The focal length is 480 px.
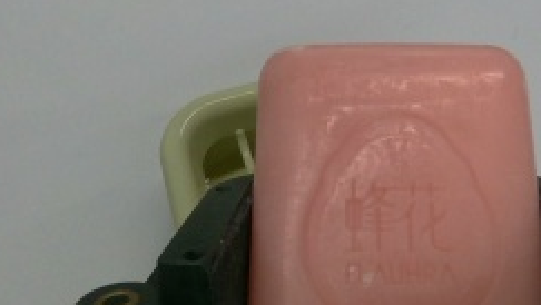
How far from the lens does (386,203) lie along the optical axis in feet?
0.24

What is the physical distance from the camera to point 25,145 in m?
0.19

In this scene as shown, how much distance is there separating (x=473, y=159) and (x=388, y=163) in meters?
0.01

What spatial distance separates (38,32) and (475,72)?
0.20m

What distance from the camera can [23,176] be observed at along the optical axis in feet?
0.61

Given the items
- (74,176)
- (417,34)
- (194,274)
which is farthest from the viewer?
(417,34)

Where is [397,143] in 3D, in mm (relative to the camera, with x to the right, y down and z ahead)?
(20, -1, 75)

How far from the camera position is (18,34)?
0.720ft

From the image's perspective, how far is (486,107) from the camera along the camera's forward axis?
7.5cm

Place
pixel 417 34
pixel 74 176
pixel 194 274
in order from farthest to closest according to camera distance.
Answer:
pixel 417 34, pixel 74 176, pixel 194 274

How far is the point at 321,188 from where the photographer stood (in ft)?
0.25

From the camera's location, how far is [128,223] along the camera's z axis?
17.2cm

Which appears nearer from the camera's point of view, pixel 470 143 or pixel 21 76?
pixel 470 143

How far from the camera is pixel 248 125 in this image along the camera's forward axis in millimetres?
162

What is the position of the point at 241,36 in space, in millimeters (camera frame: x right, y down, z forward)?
(-11, -49, 211)

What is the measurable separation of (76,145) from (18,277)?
1.97 inches

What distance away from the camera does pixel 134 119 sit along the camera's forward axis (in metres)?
0.19

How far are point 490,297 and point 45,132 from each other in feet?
0.57

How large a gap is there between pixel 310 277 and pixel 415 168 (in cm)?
2.3

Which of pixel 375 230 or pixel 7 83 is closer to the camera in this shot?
pixel 375 230

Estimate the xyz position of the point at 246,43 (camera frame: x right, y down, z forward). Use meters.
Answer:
(-0.009, -0.045, 0.209)

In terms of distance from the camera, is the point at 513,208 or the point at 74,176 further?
the point at 74,176
